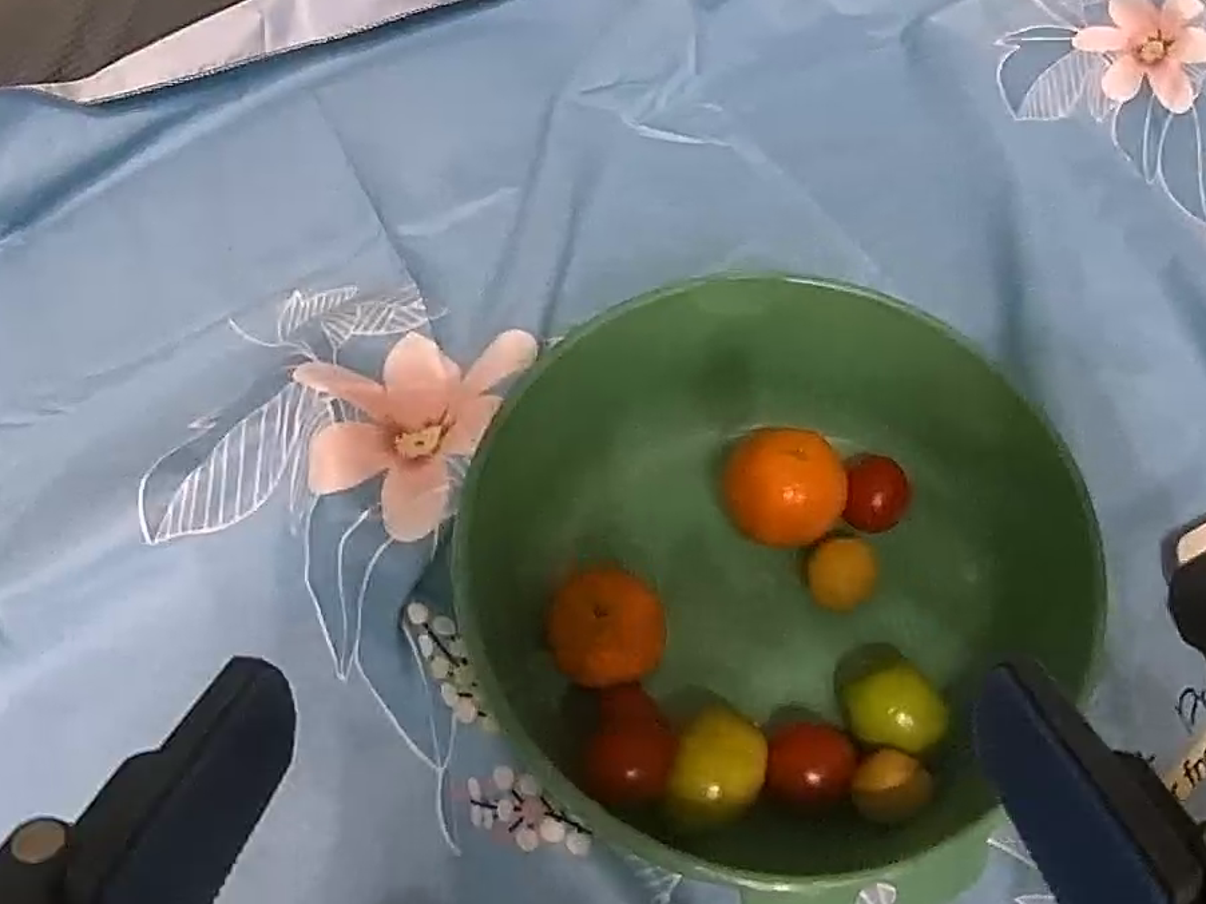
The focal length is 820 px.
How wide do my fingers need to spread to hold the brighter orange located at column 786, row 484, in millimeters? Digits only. 46
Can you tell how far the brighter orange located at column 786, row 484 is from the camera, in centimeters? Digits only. 28.8
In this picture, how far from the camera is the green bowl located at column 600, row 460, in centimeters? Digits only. 30.3
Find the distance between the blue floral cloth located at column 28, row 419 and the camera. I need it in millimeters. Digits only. 321
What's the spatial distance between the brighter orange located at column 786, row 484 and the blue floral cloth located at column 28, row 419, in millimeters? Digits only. 356
